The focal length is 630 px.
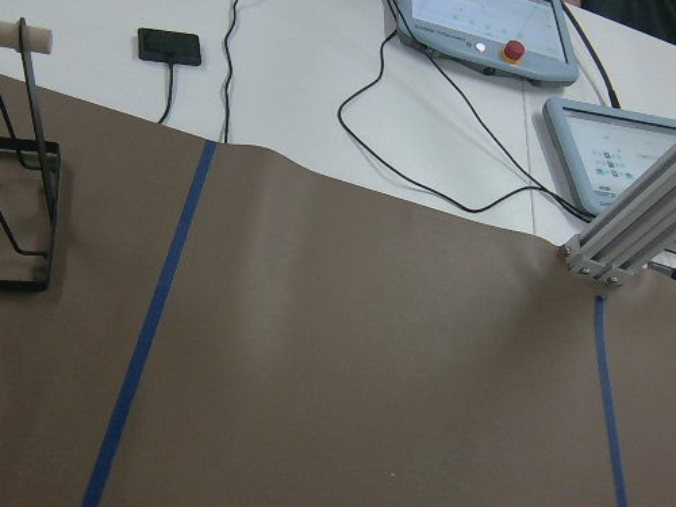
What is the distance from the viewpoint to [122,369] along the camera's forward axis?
442 mm

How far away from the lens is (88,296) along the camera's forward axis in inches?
18.24

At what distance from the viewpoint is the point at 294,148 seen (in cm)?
75.7

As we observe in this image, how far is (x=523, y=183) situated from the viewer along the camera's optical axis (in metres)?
0.85

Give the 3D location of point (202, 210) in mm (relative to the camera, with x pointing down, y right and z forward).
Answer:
(-37, -116, 536)

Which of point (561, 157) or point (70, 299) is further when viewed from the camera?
point (561, 157)

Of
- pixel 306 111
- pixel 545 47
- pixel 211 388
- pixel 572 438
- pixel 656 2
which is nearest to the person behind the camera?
pixel 211 388

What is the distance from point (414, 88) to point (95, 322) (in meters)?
0.59

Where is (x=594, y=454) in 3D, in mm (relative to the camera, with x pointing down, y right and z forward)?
(169, 214, 520)

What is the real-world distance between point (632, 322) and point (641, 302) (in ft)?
0.11

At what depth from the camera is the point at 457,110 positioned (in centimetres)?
89.1

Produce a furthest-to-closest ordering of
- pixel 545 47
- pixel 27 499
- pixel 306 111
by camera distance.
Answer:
pixel 545 47, pixel 306 111, pixel 27 499

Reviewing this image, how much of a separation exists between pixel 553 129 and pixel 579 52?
26.2cm

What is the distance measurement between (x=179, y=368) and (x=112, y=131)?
0.751ft

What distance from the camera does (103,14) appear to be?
78.0 centimetres

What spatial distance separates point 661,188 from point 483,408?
237 mm

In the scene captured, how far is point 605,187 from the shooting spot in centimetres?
84.7

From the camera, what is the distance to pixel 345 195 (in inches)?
23.37

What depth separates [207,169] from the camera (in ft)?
1.84

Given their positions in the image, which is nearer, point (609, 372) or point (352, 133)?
point (609, 372)

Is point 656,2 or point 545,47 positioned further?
point 656,2

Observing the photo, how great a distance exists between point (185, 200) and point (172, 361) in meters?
0.15

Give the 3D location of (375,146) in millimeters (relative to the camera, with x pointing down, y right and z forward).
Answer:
(-136, 47, 800)
